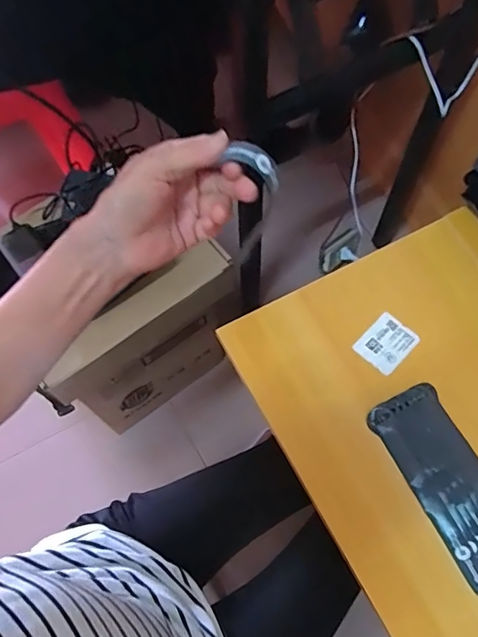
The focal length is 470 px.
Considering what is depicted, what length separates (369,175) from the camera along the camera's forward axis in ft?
4.007

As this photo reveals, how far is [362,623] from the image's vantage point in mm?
777

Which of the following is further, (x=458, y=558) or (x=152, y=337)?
(x=152, y=337)

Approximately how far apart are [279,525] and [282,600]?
0.087m

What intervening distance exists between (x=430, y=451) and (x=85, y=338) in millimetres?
469

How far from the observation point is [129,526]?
0.514 m

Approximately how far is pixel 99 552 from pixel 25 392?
0.608 ft

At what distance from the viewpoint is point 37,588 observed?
26.4 cm

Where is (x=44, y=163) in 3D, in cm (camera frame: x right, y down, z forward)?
(-49.8, -37.1, 132.8)

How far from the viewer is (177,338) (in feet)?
2.701

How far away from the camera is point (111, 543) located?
0.451m

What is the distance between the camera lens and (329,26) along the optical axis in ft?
3.238

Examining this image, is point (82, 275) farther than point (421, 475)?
No

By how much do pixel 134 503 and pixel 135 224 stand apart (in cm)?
34.2

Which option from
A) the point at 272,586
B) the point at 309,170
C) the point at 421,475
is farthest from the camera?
the point at 309,170

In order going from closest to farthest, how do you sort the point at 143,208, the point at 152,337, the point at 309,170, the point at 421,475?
1. the point at 143,208
2. the point at 421,475
3. the point at 152,337
4. the point at 309,170

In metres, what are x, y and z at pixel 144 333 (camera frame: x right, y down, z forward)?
(-0.139, 0.031, 0.703)

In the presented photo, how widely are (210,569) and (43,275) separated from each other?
1.316 feet

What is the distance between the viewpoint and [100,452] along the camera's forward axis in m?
1.009

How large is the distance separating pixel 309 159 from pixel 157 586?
1.026 meters

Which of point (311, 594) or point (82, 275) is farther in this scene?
point (311, 594)

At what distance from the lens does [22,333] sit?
356mm

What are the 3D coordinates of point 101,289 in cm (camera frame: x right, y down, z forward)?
(-10.0, -1.6, 35.8)
